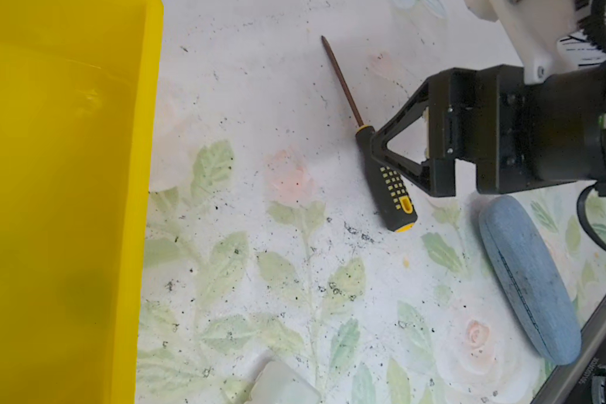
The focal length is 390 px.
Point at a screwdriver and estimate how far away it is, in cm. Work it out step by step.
Pixel: (397, 214)
Opposite edges: (325, 38), (405, 230)
Size in the image = √((405 - 325)² + (230 - 38)²) = 208 px
True size ≈ 17.8 cm
Distance = focal length × true size / size in the image = 390 × 17.8 / 208 = 33.4 cm
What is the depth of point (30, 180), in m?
0.23
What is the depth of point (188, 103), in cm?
28.6
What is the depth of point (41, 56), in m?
0.25
